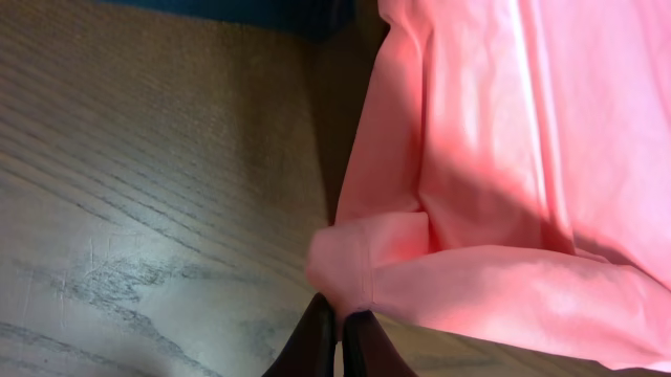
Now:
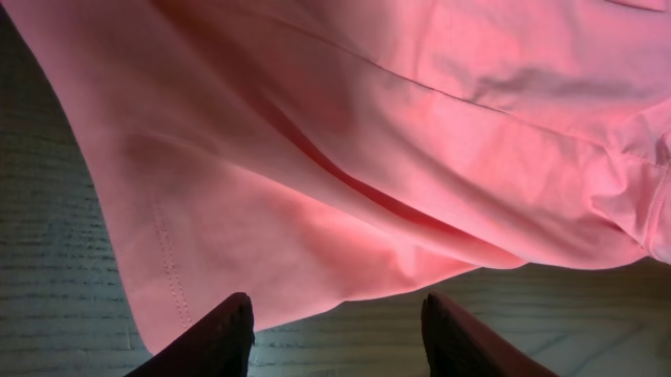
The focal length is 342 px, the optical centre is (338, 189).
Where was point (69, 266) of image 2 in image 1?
[276, 182]
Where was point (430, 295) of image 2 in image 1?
on the gripper
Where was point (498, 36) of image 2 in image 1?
[550, 133]
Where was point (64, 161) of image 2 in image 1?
[300, 123]
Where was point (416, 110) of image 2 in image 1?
[489, 162]
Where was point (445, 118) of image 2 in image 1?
[505, 173]
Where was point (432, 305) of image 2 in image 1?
on the gripper
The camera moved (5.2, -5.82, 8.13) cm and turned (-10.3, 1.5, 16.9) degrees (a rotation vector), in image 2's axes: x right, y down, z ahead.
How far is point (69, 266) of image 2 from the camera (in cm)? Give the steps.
Same point in image 1: (276, 182)
Lens distortion: small
With the camera's turn undone = (276, 182) rotated by (10.3, -1.5, -16.9) degrees = (257, 141)
Parallax in x = 257 - 69 = 188 px
Pixels from centre = 257 - 338 = -81 px
Depth = (focal length × move right - pixels from centre × move ahead) / parallax = (342 × 5.2 - (-81) × 8.13) / 188 = (1778.4 - (-658.53)) / 188 = 2436.93 / 188 = 13.0 cm
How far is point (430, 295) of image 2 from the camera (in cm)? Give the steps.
Same point in image 1: it moves with the camera, so can't triangulate
Depth ≈ 9.1 cm
